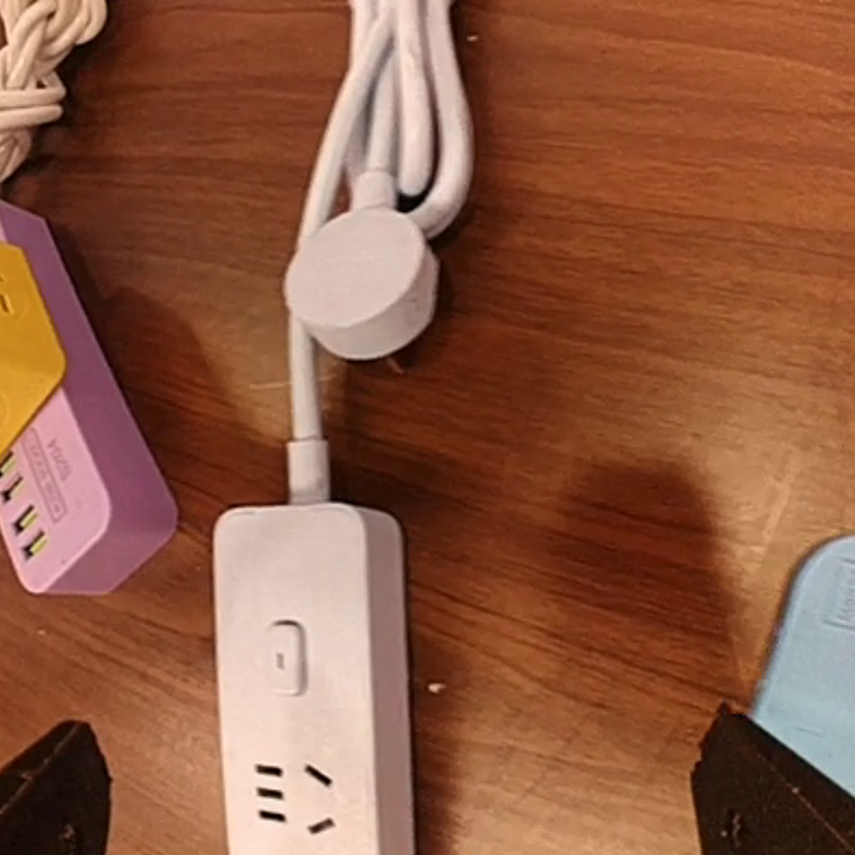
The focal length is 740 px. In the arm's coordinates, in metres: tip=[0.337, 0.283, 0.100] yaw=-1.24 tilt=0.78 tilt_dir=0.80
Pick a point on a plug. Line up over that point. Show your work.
Plug: pixel (309, 573)
Where the gripper would land: (548, 683)
Gap right in the picture ≈ -0.050 m
Gap up in the picture ≈ 0.029 m
Picture right, in the arm's axes = (cos(yaw), sin(yaw)) = (cos(-1.24), sin(-1.24)) = (0.325, -0.946)
Picture up, in the arm's axes = (-sin(yaw), cos(yaw)) = (0.946, 0.325)
Move = gap right · picture right + gap up · picture up = -0.050 · (0.325, -0.946) + 0.029 · (0.946, 0.325) = (0.011, 0.057) m
Goal = tip + move = (0.337, 0.283) + (0.011, 0.057) = (0.348, 0.340) m
Length of the move = √(0.011² + 0.057²) = 0.058 m
Lined up to begin with (within 0.02 m)? 0.058 ≥ 0.02, so no
